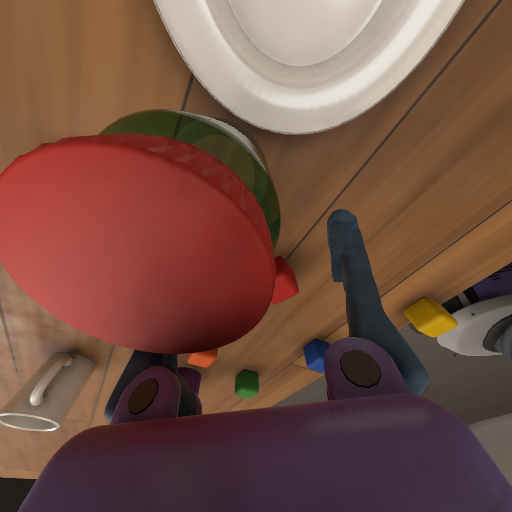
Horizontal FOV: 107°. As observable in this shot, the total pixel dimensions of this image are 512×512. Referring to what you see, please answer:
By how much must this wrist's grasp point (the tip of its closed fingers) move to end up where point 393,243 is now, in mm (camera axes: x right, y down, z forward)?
(145, -7, 63)

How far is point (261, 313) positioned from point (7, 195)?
0.199ft

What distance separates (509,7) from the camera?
0.356 ft

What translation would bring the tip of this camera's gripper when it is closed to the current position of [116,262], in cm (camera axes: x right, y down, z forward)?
(-3.2, 0.8, -9.0)

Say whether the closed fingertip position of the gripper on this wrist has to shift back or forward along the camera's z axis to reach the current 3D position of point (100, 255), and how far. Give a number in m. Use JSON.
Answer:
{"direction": "back", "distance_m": 0.091}

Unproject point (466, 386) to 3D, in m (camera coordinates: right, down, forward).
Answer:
(2.536, 1.572, 2.286)

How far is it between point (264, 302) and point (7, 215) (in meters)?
0.059

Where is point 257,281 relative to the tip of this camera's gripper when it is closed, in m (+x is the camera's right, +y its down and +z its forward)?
(0.002, 0.013, -0.086)

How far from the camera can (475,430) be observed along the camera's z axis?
3.066m

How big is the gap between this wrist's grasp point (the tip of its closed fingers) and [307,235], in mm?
79

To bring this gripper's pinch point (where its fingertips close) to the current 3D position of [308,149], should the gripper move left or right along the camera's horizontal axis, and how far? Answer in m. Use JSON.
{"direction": "right", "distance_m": 0.043}

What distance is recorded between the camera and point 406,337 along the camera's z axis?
1675 mm

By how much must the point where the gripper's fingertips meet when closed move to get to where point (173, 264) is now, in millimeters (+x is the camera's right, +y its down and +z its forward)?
(-18, 8, -90)

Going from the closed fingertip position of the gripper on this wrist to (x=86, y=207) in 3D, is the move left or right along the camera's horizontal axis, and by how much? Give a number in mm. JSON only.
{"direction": "left", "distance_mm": 32}

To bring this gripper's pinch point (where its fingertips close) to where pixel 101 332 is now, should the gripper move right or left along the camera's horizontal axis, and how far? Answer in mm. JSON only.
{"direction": "left", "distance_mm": 48}

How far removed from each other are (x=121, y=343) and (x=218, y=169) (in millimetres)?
66

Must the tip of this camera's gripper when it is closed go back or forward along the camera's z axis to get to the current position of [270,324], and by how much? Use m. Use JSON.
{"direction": "forward", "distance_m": 0.139}

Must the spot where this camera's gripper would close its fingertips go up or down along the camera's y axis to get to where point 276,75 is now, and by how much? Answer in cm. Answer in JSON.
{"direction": "up", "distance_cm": 10.2}

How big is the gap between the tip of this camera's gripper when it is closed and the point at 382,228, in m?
0.139

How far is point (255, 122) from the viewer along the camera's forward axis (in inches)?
4.85
